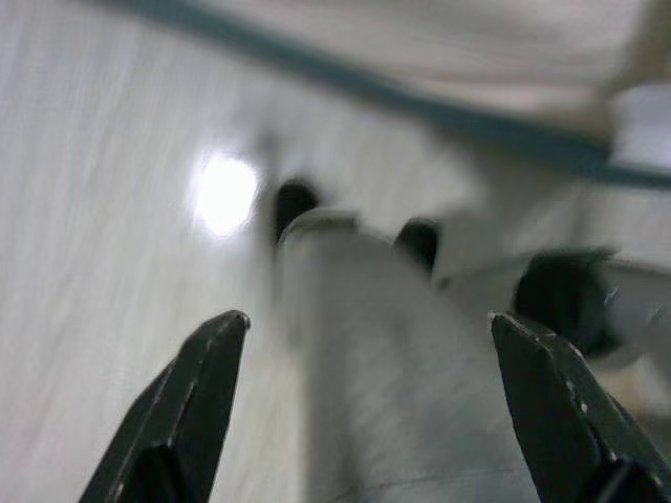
camera range to pixel (124,299): 59.4cm
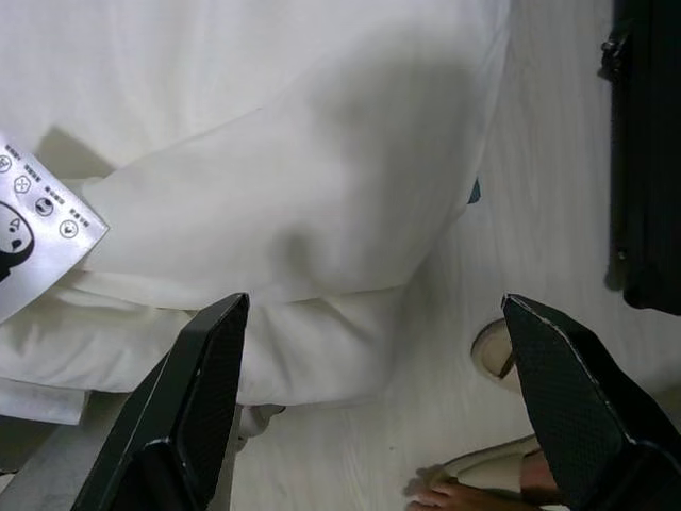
camera range to the floor @ (553,244): 64.2cm
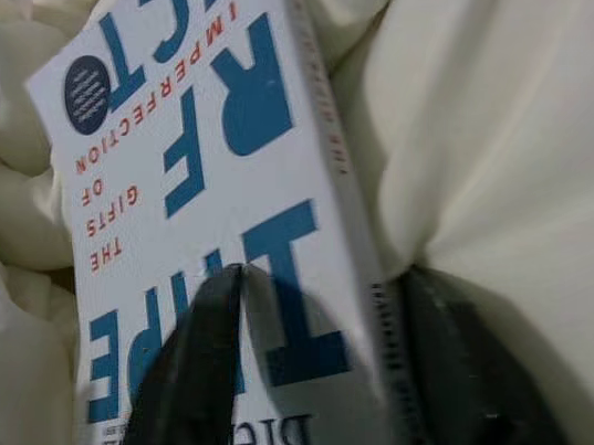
camera range to the book @ (206,157): 12.9cm
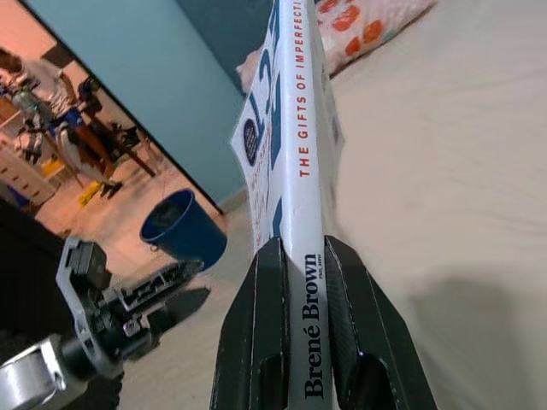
camera range to pixel (467,348): 37.3cm
